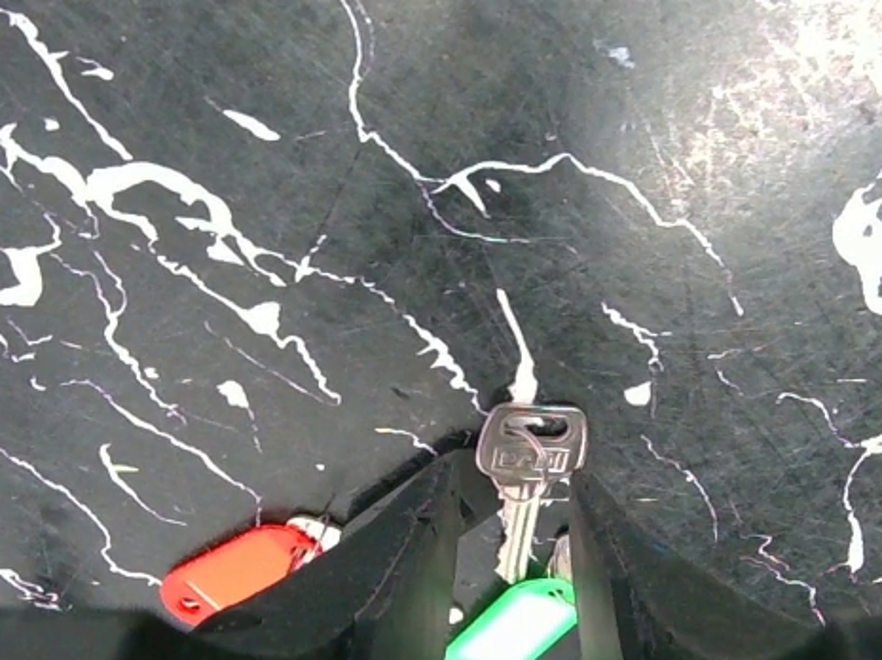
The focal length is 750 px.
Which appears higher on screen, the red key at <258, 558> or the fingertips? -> the fingertips
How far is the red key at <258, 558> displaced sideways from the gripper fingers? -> left by 6.3cm
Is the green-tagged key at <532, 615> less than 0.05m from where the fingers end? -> no
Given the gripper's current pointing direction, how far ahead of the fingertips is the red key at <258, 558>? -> about 0.5cm
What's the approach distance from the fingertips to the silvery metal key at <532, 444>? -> about 1.6cm
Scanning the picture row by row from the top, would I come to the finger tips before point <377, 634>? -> yes
